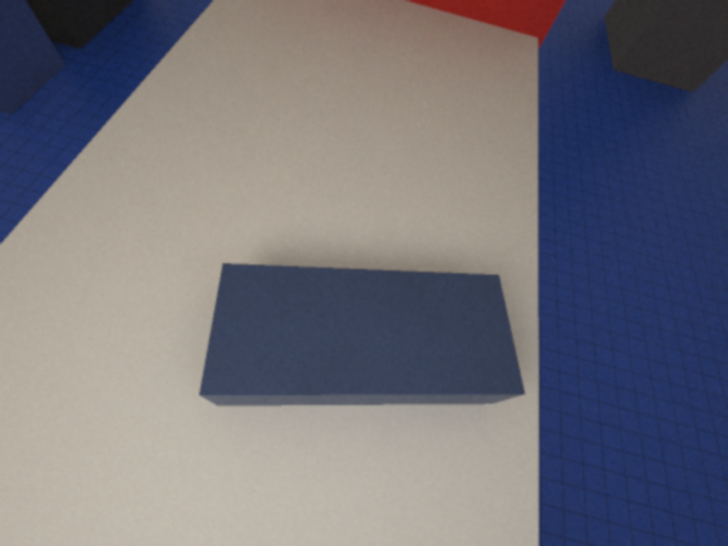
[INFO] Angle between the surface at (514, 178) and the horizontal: 0°
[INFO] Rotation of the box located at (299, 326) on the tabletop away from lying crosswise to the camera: 1°
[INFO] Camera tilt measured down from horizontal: 62°
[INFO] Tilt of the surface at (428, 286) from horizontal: 0°
